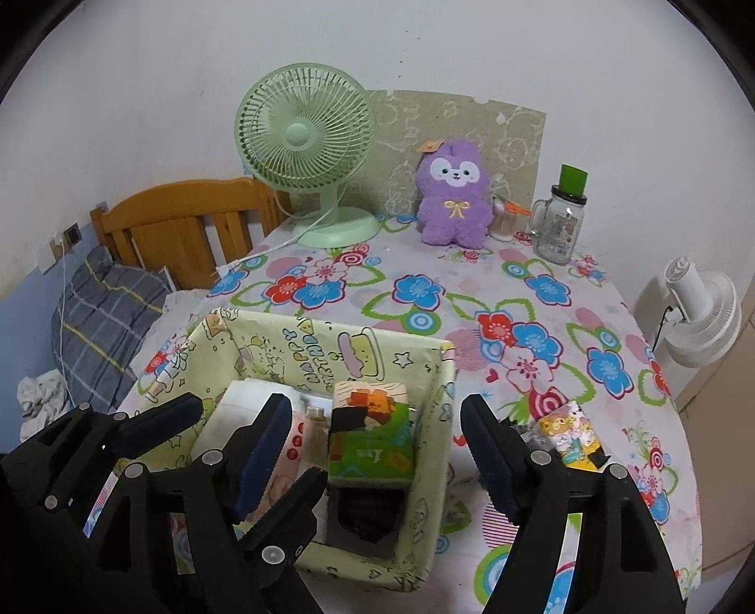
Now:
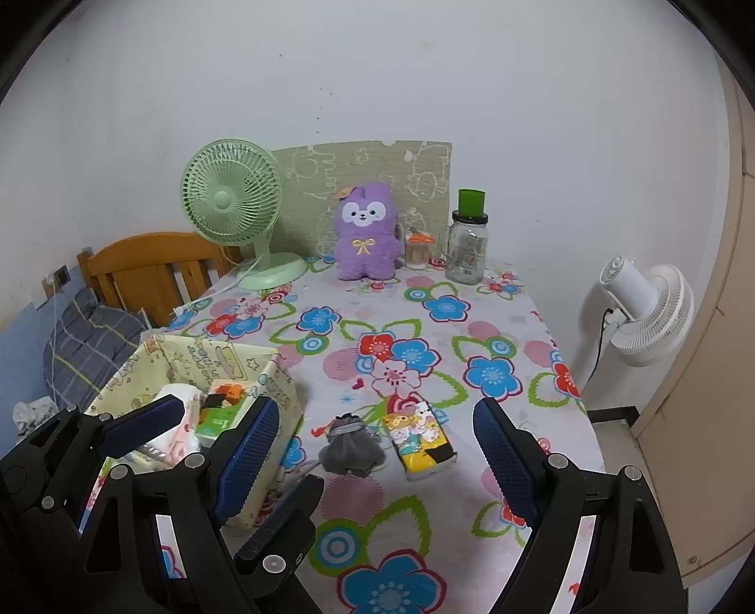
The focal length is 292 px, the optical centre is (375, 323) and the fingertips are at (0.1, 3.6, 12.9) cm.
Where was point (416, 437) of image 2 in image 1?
[577, 442]
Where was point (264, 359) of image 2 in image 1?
[425, 354]
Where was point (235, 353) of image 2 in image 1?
[376, 345]
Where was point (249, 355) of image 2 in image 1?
[401, 348]
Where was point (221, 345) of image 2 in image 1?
[350, 331]
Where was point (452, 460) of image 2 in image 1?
[608, 464]
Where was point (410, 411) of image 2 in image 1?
[564, 411]
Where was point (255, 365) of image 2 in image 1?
[406, 361]
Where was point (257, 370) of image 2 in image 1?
[408, 369]
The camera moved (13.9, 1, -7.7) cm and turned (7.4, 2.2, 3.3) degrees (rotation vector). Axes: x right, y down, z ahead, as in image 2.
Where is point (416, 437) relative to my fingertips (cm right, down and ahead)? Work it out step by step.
Same point in image 1: (577, 442)
Lens distortion: too large to triangulate
Estimated depth ~ 26.5 cm
Right of the camera ~ 4.0 cm
Down from the camera ~ 11.0 cm
Offset = (right, down, depth) - fingertips = (4.0, 11.0, 26.5) - (0.1, 3.6, 12.9) = (3.9, 7.4, 13.6) cm
Would closing now pinch that exact spot? no
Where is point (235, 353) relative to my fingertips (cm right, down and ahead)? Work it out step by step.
Same point in image 1: (376, 345)
Lens distortion: too large to triangulate
Estimated depth ~ 27.6 cm
Right of the camera ~ -14.4 cm
Down from the camera ~ 3.1 cm
Offset = (right, down, depth) - fingertips = (-14.4, 3.1, 27.6) - (0.1, 3.6, 12.9) = (-14.5, -0.5, 14.7) cm
Would closing now pinch that exact spot? no
